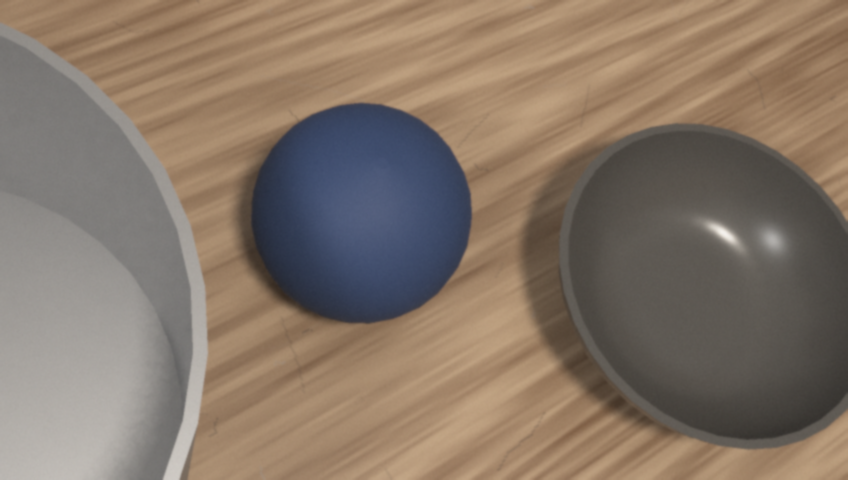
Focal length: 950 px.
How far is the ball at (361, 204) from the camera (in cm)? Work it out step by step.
True size ≈ 6.4 cm
Edges: (361, 103), (361, 323)
Size in pixels = 323 - 103 = 220 px
Distance from the camera = focal length × true size / size in pixels = 950 × 6.4 / 220 = 27.6 cm
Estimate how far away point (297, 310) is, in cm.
30.7
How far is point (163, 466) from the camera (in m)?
0.275
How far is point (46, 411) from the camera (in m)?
0.274
